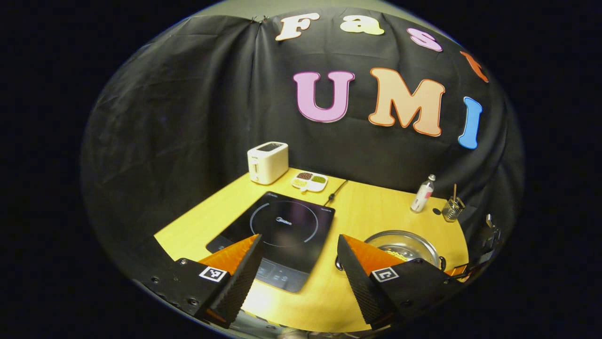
From the camera, how far is the surface at (399, 252)? Answer in a sentence. Answer: The surface at (399, 252) is at a depth of 31.9 centimetres.
The surface at (284, 168) or the surface at (264, 262), farther from camera? Answer in a sentence. Answer: Comparing the surface at (264, 262) and the surface at (284, 168), the more distant object is the surface at (284, 168).
So how far away from us is the surface at (246, 170) in this picture? Answer in a sentence. Answer: The distance from the camera to the surface at (246, 170) comes out to 104.5 centimetres.
The surface at (284, 168) and the surface at (399, 252): distance? Answer in a sentence. Answer: The real-world distance between the surface at (284, 168) and the surface at (399, 252) is approximately 66.1 centimetres.
What's the depth of the surface at (297, 211) in this frame? Answer in a sentence. Answer: Along the camera's viewing axis, the surface at (297, 211) is 46.4 centimetres out.
What depth does the camera see the surface at (370, 117) at? Answer in a sentence. Answer: From the look of it, the surface at (370, 117) is 61.1 centimetres from the camera.
At what distance from the camera does the surface at (323, 253) appear? Answer in a sentence. Answer: From the lens, the surface at (323, 253) is about 35.8 centimetres away.
